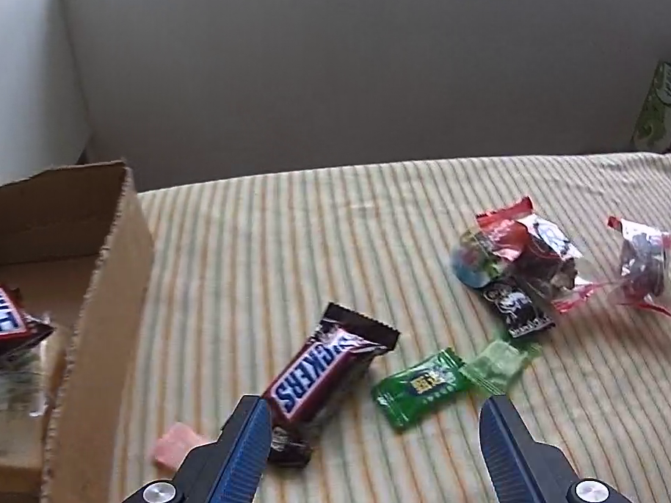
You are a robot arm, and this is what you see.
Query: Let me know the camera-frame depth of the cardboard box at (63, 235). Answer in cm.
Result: 23.9 cm
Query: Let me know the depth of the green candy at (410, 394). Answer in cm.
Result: 20.3 cm
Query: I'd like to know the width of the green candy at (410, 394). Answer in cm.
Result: 2.3 cm
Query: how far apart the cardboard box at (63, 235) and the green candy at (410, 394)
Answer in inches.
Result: 9.2 in
